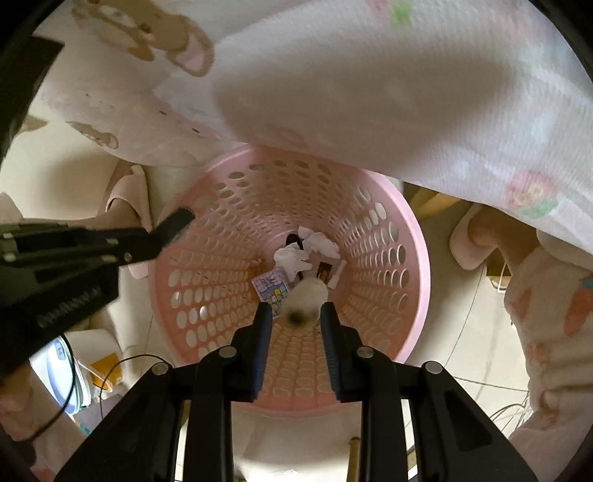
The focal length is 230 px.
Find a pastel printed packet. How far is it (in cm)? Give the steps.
Location: (272, 287)
Endpoints: (260, 299), (289, 285)
Size in pixels = √((289 - 260)² + (299 - 285)²) = 32 px
True size ≈ 5.4 cm
Distance = focal length · true size / size in pixels = 230 · 5.4 / 32 = 38.8 cm
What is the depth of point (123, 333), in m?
0.427
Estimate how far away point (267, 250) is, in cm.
38.4
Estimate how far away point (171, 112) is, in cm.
11.0
